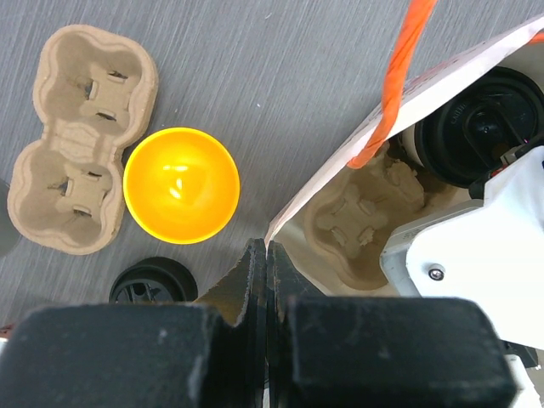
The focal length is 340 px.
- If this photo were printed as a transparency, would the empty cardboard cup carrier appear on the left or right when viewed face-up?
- left
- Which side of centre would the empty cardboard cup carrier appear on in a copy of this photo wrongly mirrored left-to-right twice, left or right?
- left
